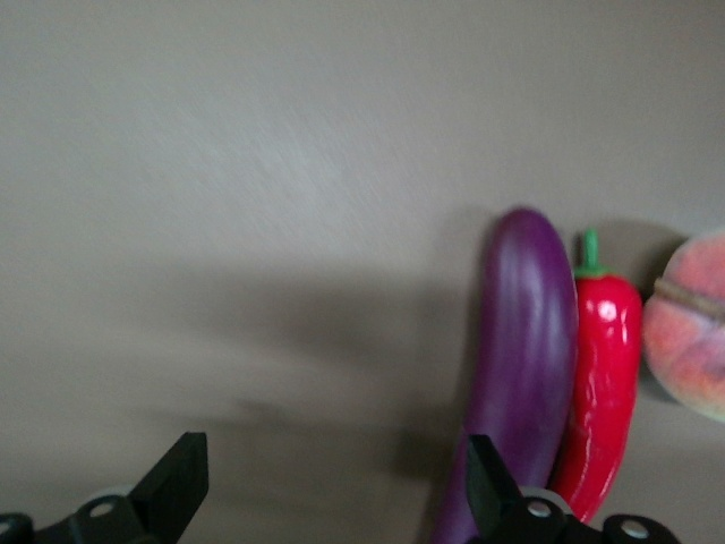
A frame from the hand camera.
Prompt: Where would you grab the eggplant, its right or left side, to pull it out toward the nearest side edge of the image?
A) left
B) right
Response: B

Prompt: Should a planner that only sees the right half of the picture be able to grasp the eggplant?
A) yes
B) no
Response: A

